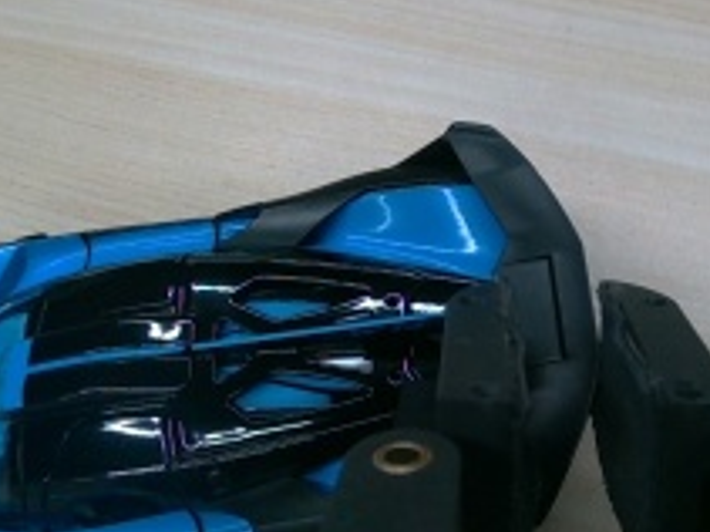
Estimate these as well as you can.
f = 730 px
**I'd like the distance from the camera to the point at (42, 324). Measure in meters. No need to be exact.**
0.11 m

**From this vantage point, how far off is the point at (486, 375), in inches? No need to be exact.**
3 in

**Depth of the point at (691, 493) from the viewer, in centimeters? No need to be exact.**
7 cm

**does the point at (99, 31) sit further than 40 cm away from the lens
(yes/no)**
no

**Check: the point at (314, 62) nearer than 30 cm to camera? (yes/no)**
yes

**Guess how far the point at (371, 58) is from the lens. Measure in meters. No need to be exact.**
0.18 m

